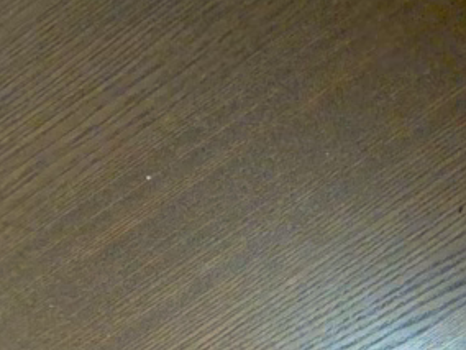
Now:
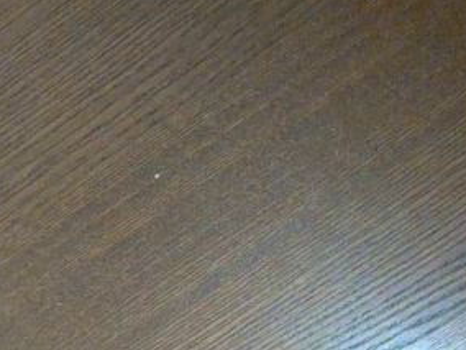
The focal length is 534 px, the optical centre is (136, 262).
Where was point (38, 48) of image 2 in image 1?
[29, 50]
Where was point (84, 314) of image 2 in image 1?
[76, 316]
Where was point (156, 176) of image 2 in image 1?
[148, 178]
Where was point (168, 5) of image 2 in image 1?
[158, 8]
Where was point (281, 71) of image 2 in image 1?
[271, 73]
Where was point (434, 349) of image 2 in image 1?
[424, 348]
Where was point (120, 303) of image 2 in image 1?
[112, 304]
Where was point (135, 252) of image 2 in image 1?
[127, 253]
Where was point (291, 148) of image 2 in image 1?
[281, 150]
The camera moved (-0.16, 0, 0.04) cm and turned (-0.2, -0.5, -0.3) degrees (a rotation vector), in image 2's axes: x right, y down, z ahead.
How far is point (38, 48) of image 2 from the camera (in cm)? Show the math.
Match in image 1: (29, 50)
Lens distortion: small
With the camera's turn undone = (29, 50) rotated by (0.2, 0.5, 0.3) degrees = (35, 48)
Disparity in x = 35 - 38 = -3 px, too small to triangulate
Estimated depth ~ 26.2 cm
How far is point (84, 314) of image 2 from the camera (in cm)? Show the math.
Match in image 1: (76, 316)
Lens distortion: small
With the camera's turn undone = (76, 316) rotated by (0.2, 0.5, 0.3) degrees = (80, 314)
Disparity in x = 80 - 84 = -4 px, too small to triangulate
Estimated depth ~ 27.4 cm
